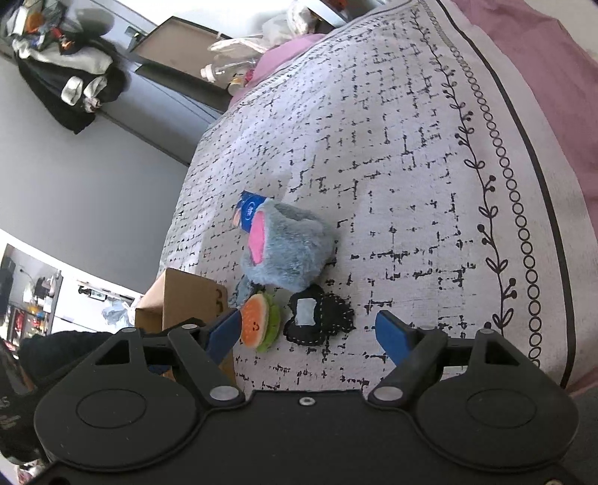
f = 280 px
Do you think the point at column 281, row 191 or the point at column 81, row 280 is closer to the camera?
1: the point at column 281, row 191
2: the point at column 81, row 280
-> 1: the point at column 281, row 191
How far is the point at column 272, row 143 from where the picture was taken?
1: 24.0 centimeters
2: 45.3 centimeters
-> 2: 45.3 centimeters
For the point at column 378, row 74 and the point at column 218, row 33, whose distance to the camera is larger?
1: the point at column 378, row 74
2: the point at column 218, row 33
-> 2: the point at column 218, row 33
